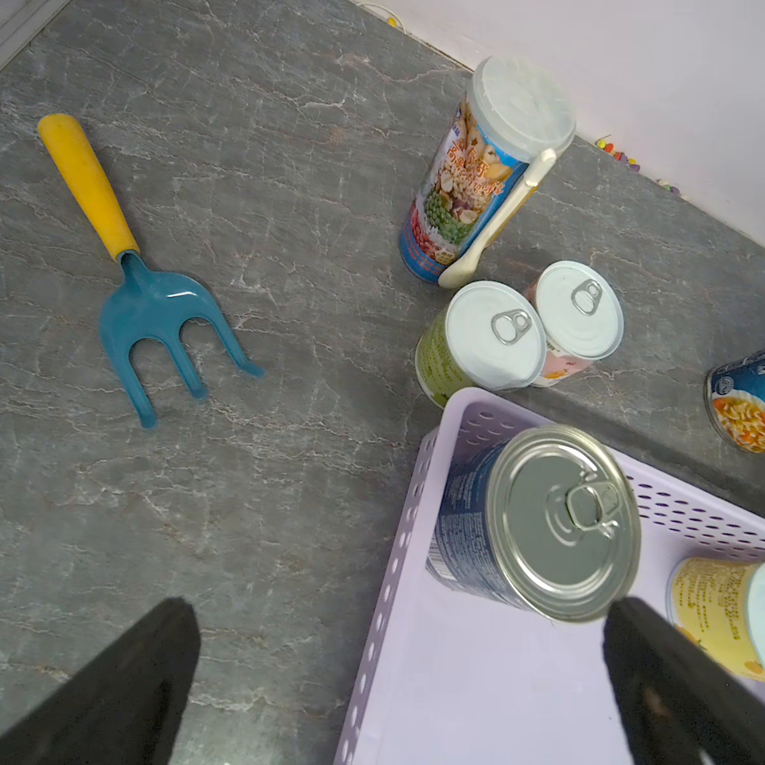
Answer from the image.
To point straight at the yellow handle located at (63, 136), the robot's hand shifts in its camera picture up.
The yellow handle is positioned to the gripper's left.
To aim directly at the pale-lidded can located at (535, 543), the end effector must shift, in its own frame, down.
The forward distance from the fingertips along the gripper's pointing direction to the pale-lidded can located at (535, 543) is 3.2 inches.
